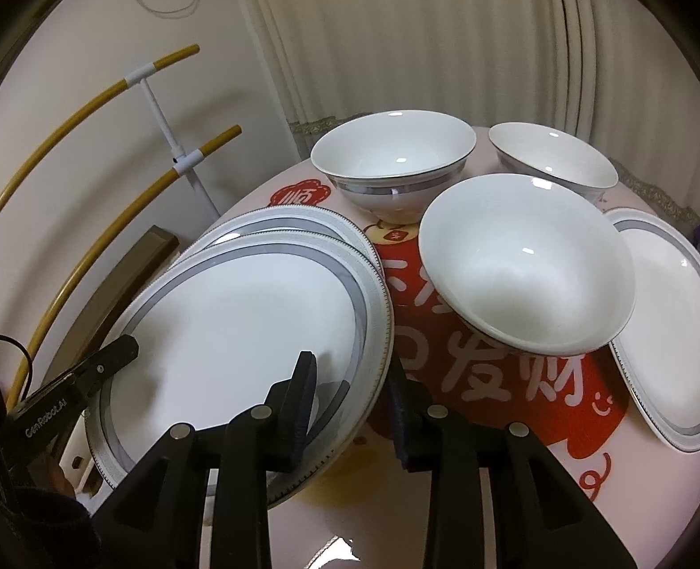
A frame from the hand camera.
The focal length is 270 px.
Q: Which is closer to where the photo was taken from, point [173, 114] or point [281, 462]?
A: Point [281, 462].
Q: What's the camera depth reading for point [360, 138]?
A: 215 millimeters.
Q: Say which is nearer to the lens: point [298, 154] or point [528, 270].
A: Point [528, 270].
